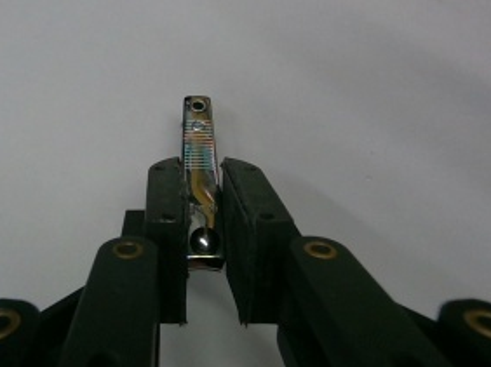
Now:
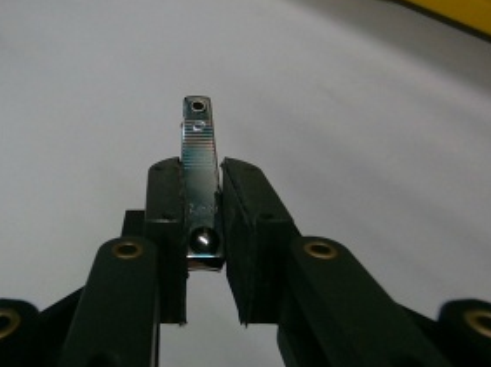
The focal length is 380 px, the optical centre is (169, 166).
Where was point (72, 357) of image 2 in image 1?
on the gripper
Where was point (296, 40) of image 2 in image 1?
out of view
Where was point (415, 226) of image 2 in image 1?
out of view
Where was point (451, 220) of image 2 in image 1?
out of view
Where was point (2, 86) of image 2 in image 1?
out of view
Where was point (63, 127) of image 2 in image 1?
[46, 42]
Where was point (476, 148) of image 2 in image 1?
out of view
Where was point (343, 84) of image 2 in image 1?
out of view
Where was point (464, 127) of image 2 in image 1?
out of view
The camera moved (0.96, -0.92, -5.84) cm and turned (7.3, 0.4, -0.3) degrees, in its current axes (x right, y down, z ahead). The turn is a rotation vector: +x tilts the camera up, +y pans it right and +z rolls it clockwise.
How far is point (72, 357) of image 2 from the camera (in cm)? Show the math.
Same point in image 1: it moves with the camera, so can't triangulate
Depth by eye ≈ 4.7 cm
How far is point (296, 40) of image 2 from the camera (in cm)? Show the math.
Same point in image 1: out of view, so can't triangulate
Depth by eye ≈ 24.5 cm
